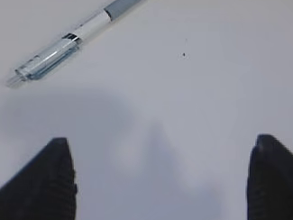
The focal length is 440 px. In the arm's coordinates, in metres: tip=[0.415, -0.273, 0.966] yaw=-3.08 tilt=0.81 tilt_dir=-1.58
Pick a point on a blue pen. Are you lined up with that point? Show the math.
Blue pen: pixel (83, 32)
Spot straight below the gripper: (134, 200)
Offset right in the picture ≈ -0.040 m
Offset up in the picture ≈ 0.126 m
Picture right, in the arm's axes = (cos(yaw), sin(yaw)) = (cos(-3.08), sin(-3.08)) = (-0.998, -0.062)
Picture up, in the arm's axes = (-sin(yaw), cos(yaw)) = (0.062, -0.998)
Move = offset right × picture right + offset up × picture up = -0.040 × (-0.998, -0.062) + 0.126 × (0.062, -0.998) = (0.048, -0.123) m
Target = tip + move = (0.415, -0.273) + (0.048, -0.123) = (0.463, -0.396) m
Distance to move = √(0.048² + (-0.123)²) = 0.132 m
Lined up (within 0.02 m)? 0.132 ≥ 0.02, so no
